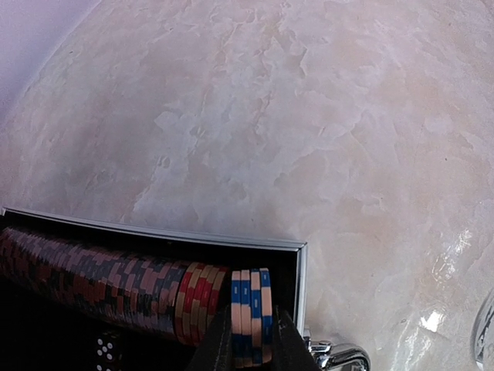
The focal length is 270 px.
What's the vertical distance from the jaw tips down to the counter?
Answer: 4.4 cm
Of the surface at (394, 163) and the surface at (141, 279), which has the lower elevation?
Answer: the surface at (394, 163)
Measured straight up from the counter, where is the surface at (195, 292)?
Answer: 4.4 cm
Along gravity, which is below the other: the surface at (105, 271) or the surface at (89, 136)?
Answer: the surface at (89, 136)
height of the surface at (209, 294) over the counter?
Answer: 4.4 cm
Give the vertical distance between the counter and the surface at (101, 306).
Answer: 4.3 cm
